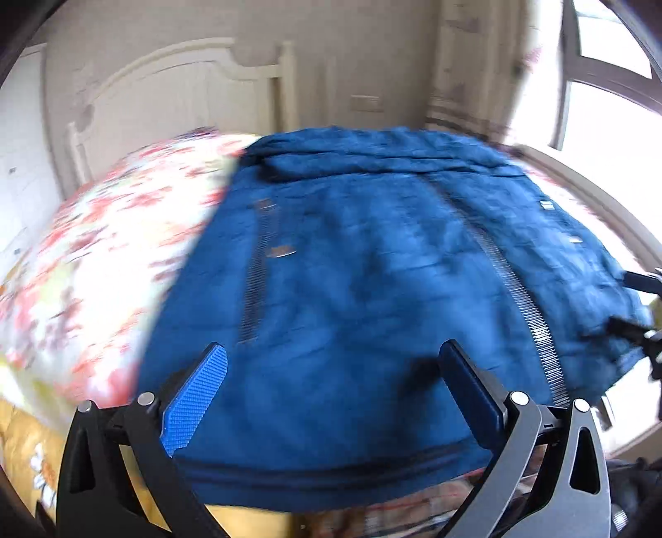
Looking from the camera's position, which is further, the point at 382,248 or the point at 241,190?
the point at 241,190

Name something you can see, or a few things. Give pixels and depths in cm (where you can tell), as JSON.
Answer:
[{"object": "window", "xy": [600, 104]}, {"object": "floral sheet", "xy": [112, 248]}, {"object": "large blue padded jacket", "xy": [372, 265], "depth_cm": 16.0}]

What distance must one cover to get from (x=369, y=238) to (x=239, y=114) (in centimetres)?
120.7

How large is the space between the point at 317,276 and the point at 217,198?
0.24 metres

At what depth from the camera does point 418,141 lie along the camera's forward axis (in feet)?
1.18

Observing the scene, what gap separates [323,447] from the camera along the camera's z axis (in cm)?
8.6

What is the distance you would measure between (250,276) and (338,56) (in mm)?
1247

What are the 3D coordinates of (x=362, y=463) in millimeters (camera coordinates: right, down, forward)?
(12, 75, 81)

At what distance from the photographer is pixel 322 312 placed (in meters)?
0.14

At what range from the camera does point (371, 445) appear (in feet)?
0.28

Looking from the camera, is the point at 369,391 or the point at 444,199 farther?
the point at 444,199

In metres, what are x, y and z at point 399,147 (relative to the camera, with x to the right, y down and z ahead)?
(0.100, -0.193, 0.347)

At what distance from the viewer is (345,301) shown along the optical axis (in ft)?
0.47

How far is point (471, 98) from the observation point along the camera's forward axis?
0.74 meters

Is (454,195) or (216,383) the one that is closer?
(216,383)

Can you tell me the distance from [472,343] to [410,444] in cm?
6.0

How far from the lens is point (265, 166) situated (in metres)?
0.33

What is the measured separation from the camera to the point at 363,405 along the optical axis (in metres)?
0.10
